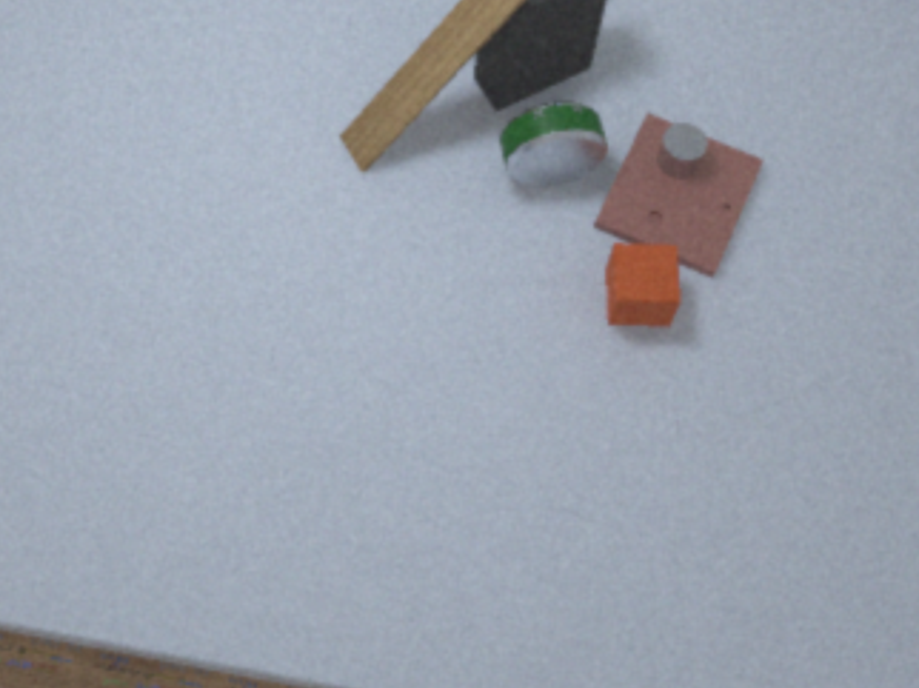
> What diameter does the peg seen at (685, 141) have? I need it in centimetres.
About 4 centimetres
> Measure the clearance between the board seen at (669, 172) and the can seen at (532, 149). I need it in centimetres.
About 2 centimetres
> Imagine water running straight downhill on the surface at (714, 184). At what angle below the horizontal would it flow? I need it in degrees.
About 1°
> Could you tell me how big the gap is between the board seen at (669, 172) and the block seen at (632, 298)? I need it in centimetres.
About 1 centimetre
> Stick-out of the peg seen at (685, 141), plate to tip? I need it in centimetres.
About 3 centimetres
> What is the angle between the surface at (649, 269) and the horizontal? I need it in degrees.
About 0°
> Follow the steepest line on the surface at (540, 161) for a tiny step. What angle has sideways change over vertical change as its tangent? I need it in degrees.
About 1°
